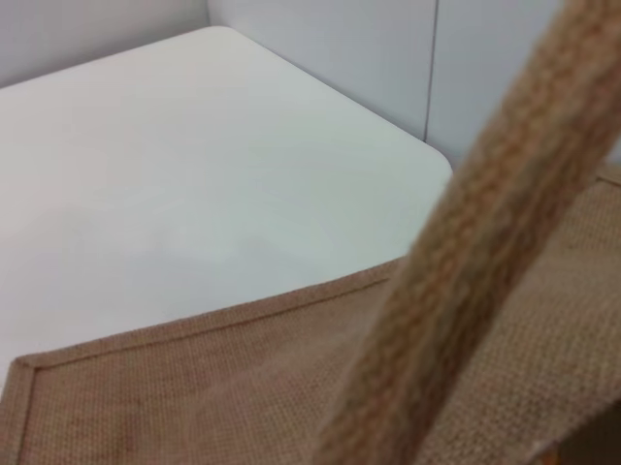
1. How far back from the lens is the white table at 193,174? A rough figure will do. Answer in a sentence. If something is missing from the image, reply "n/a".
The depth is 20 inches.
2. Guess how far pixel 103,284 is from the lens. A rough figure will do. Answer in a sentence.
Its depth is about 16 inches.
